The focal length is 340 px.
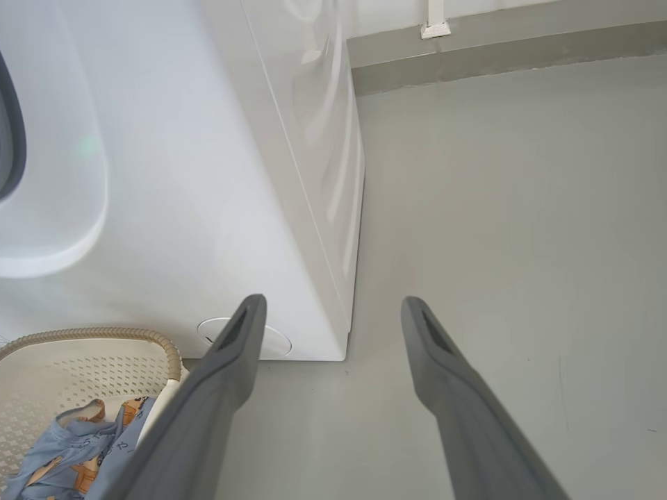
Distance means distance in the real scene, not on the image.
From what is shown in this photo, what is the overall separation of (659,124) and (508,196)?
30.4 cm

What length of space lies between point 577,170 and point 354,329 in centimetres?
43.2

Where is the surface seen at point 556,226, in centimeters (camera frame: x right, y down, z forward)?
(30.7, -3.3, 48.6)

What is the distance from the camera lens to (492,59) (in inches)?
30.70

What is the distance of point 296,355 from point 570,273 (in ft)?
1.144

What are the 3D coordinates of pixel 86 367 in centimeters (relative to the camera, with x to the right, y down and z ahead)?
(-30.5, 14.5, 41.2)

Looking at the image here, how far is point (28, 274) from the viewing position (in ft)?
1.084

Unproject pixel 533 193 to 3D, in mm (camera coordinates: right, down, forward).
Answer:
(305, -86, 534)

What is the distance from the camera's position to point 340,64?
45.4 centimetres

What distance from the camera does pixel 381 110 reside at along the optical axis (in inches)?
31.78

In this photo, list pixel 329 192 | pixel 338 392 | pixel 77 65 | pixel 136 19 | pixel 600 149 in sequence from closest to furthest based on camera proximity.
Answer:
pixel 136 19 → pixel 77 65 → pixel 329 192 → pixel 338 392 → pixel 600 149

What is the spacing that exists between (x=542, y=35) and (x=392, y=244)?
611 mm

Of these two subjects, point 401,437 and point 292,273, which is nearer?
point 292,273

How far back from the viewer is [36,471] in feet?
1.044

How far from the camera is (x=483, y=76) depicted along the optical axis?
809 mm

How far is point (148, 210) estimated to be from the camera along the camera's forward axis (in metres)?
0.238

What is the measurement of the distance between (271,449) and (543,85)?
2.758 ft

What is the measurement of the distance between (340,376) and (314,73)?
0.326m

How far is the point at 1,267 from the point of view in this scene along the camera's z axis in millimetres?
334

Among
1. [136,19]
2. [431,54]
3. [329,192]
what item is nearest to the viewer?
[136,19]

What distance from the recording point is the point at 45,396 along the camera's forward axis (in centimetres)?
41.6

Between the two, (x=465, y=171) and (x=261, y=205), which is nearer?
(x=261, y=205)

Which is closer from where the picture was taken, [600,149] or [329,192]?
[329,192]
